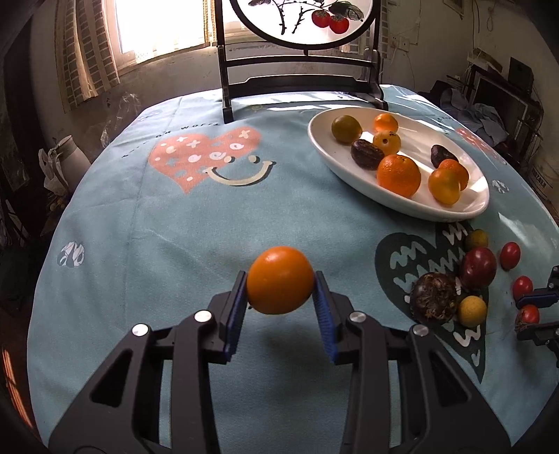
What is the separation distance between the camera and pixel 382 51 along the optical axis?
2.255 ft

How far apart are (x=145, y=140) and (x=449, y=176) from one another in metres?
0.431

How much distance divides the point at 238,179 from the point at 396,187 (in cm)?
15.8

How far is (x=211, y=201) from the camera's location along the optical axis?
0.642ft

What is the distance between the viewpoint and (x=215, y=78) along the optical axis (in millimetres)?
807

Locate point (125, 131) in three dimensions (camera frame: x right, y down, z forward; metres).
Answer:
(-0.332, -0.194, 0.345)

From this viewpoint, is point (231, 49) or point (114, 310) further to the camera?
point (231, 49)

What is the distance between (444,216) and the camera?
0.143 meters

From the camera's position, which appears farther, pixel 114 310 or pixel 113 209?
pixel 113 209

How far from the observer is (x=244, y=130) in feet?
0.951

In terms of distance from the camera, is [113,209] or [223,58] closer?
[113,209]

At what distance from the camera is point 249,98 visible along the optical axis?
428 millimetres

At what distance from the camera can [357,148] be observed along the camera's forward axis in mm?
220

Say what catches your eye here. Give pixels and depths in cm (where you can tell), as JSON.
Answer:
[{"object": "white dish", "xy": [353, 168]}, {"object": "orange", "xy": [280, 279], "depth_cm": 10.3}]

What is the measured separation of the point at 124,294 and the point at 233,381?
0.105m

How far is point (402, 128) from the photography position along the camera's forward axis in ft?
0.992

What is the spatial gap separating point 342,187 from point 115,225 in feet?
0.770

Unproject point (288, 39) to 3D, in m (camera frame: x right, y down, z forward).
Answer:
(0.018, -0.365, 0.316)
